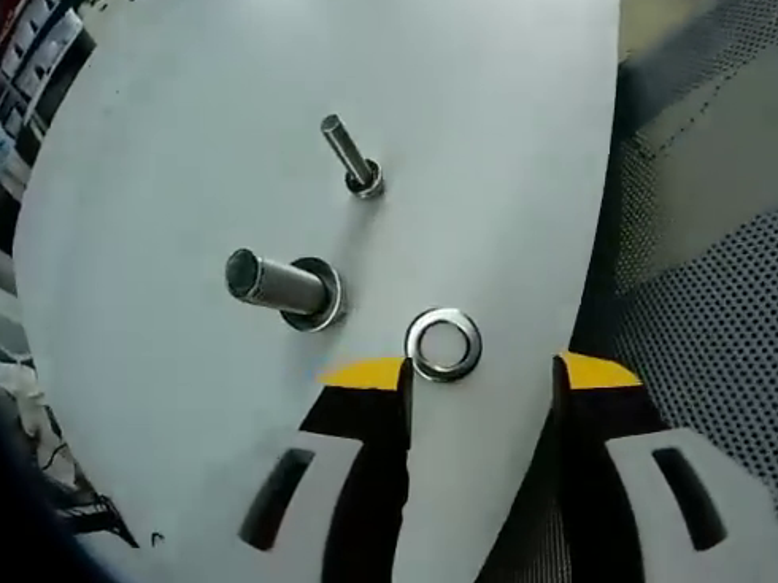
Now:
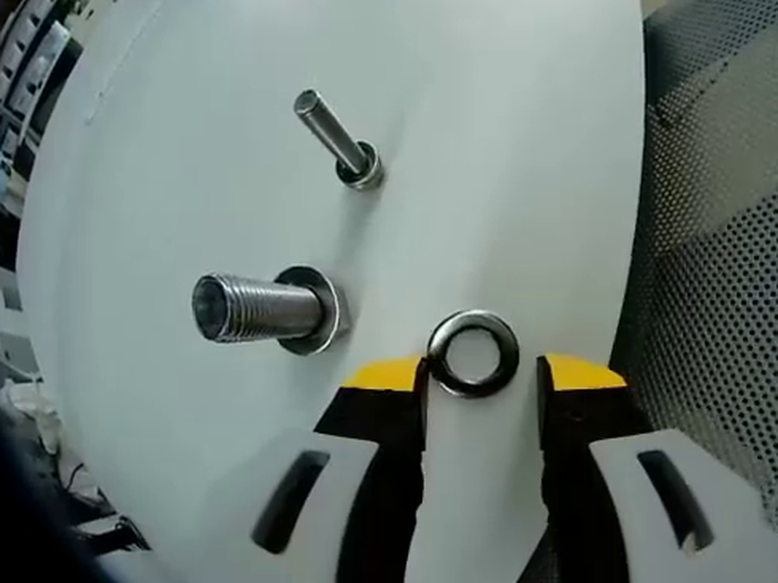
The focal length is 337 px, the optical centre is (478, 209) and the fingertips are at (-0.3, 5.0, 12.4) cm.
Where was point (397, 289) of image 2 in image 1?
[390, 284]
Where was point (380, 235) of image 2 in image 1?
[379, 239]
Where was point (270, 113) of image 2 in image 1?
[288, 125]
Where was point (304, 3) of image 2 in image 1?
[321, 27]
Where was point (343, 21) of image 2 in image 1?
[356, 48]
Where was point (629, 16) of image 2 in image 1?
[608, 60]
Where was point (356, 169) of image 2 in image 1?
[362, 181]
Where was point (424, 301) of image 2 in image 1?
[412, 295]
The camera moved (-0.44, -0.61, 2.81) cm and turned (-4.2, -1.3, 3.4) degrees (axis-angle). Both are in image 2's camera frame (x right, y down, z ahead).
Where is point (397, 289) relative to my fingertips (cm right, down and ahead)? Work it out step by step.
Match in image 1: (390, 284)
Lens distortion: small
Without the rotation = (390, 284) rotated by (4.2, 1.3, -3.4) degrees = (403, 263)
Parallax in y = 263 - 289 = -26 px
Pixels from centre = 263 - 209 = 54 px
Depth = (focal length * move down - pixels from centre * move ahead) / parallax = (337 * (-0.61) - 54 * 2.81) / (-26) = (-205.57 - 151.74) / (-26) = -357.31 / (-26) = 13.7 cm
Right of the camera = (x - centre x) * depth / focal length = (397 - 478) * 13.7 / 337 = -3.3 cm
Down from the camera = (y - centre y) * depth / focal length = (289 - 209) * 13.7 / 337 = 3.3 cm
Offset = (right, down, depth) - fingertips = (-3.3, 3.3, 13.7) - (-0.3, 5.0, 12.4) = (-3.0, -1.7, 1.3) cm
Would closing now pinch that exact spot? maybe
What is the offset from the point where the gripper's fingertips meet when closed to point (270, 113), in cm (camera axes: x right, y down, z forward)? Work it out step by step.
Match in image 1: (288, 125)
Lens distortion: too large to triangulate
Estimated depth ~ 16.0 cm
Right of the camera ~ -11.8 cm
Down from the camera ~ -5.5 cm
Offset = (right, down, depth) - fingertips = (-11.8, -5.5, 16.0) - (-0.3, 5.0, 12.4) = (-11.5, -10.5, 3.6) cm
Would closing now pinch that exact spot? no
